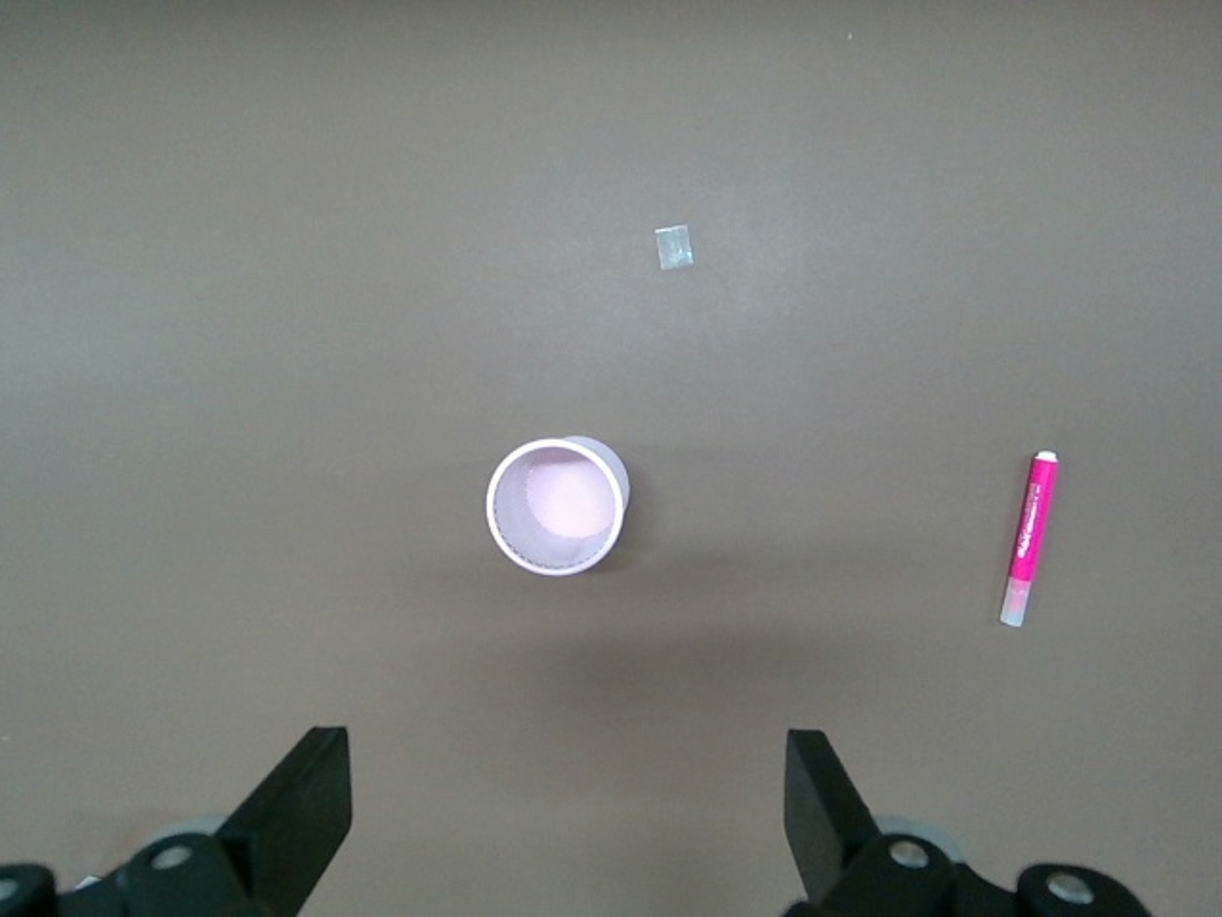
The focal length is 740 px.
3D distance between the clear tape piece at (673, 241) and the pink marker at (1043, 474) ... 321 mm
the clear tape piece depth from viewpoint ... 546 mm
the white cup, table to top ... 87 mm
